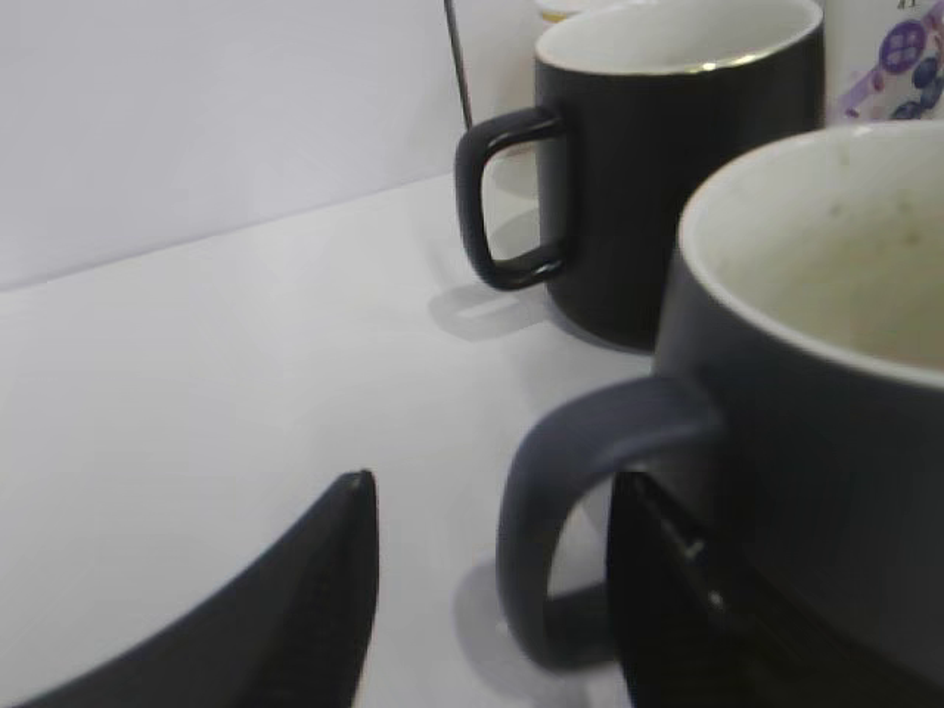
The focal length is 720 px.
Q1. right shift needed to reach the white mug? True or false?
A1. True.

Q2. The distance from the gripper fingertips to the cup at pixel (657, 89) is what (centimetres)?
A2. 12.0 cm.

Q3. With 9 cm more along my pointing direction, would I still be short of the white mug? True or false?
A3. True.

Q4. My hand camera: how far up or down to the white mug from my aim (centimetres)?
A4. 7.4 cm up.

